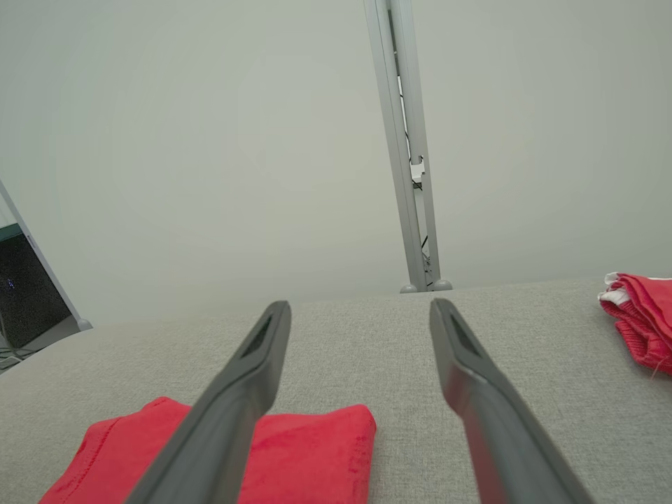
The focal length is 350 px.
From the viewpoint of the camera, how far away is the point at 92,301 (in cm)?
99.5

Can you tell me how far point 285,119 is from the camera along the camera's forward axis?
69.3 centimetres

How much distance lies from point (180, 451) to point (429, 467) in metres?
0.194

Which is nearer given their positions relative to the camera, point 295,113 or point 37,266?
point 295,113

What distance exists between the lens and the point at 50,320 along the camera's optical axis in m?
1.517

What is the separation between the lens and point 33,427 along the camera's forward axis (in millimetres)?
345

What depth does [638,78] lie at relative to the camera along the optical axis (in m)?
0.527

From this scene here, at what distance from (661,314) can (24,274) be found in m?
1.977

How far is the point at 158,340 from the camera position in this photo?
0.484 m

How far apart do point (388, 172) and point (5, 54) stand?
2.779 feet

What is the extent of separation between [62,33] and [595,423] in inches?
40.75

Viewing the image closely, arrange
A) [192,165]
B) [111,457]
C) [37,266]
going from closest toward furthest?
[111,457], [192,165], [37,266]

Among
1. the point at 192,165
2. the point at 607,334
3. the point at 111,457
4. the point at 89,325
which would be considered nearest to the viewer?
the point at 111,457

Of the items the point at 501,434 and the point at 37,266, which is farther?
the point at 37,266

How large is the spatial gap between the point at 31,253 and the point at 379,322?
1755 mm

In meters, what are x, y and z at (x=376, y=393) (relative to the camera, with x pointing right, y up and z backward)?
(0.033, -0.116, -0.273)

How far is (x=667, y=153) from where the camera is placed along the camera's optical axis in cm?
54.6

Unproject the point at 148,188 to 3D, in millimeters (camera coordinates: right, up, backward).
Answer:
(-425, 142, -817)

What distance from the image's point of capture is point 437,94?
0.620 metres

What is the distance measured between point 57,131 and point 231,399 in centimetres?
99.9

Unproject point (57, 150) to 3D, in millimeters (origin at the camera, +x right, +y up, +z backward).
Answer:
(-638, 233, -828)

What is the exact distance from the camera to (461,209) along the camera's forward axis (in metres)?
0.676

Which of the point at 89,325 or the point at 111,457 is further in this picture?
the point at 89,325
